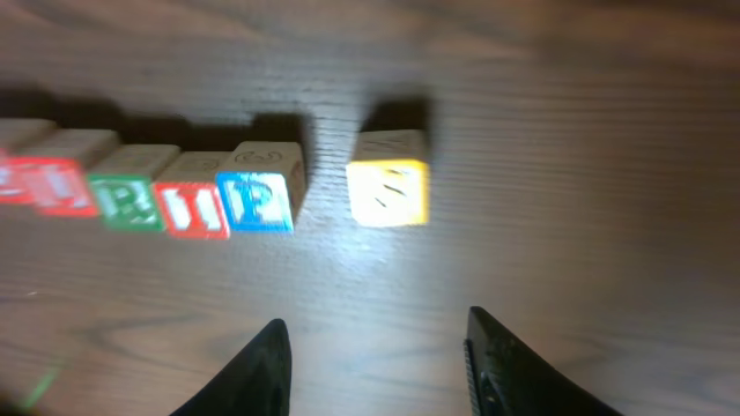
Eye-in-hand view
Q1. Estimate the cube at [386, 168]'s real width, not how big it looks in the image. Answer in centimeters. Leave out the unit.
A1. 3.2

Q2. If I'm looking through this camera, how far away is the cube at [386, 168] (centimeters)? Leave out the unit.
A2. 14.7

